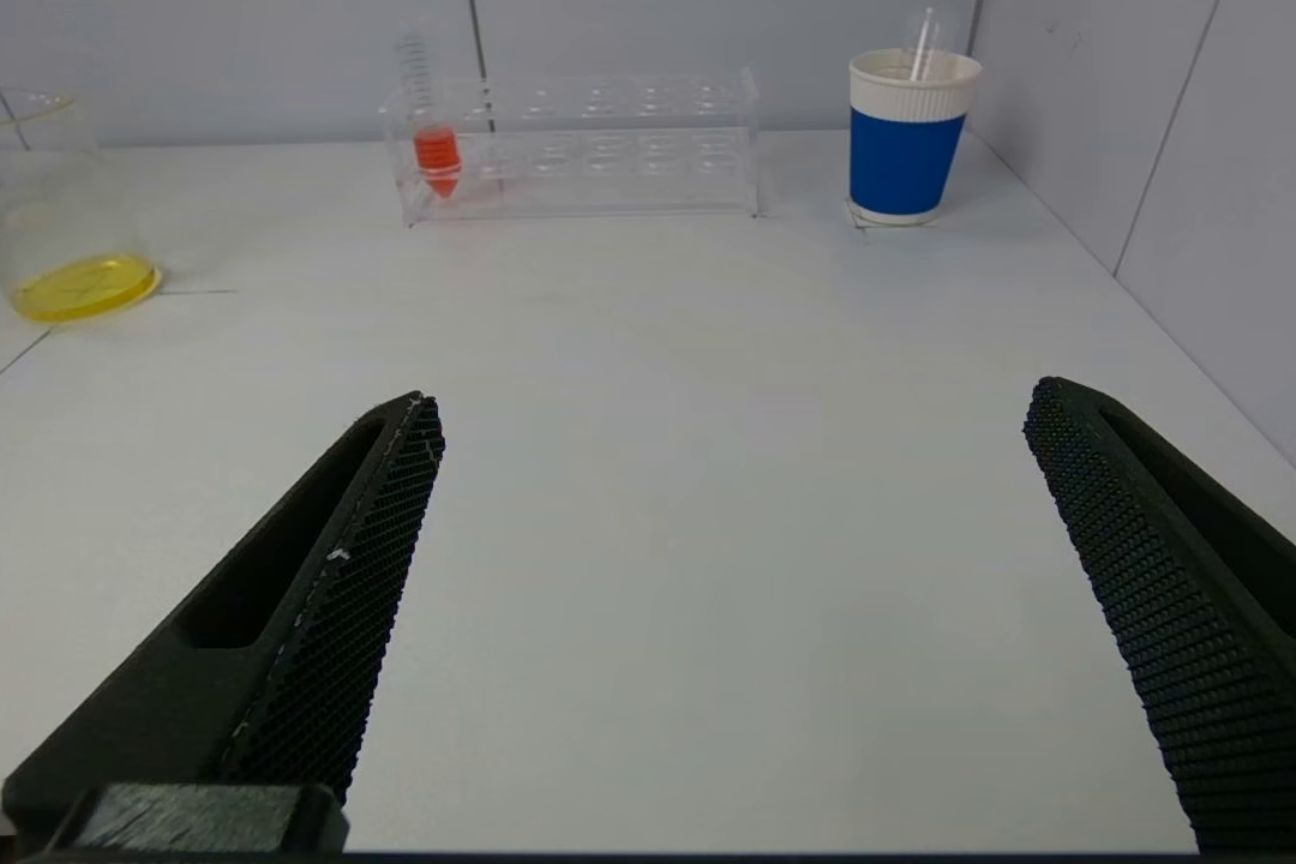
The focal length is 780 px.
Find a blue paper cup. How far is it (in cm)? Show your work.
Position in the image: (905, 112)
Opposite edges: (915, 80), (915, 223)
Size in pixels = 223 - 80 = 143 px
Physical size ≈ 8.8 cm
Depth = focal length * physical size / size in pixels = 780 * 8.8 / 143 = 48.0 cm
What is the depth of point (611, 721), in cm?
23.6
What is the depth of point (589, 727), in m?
0.235
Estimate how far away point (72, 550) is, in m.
0.295
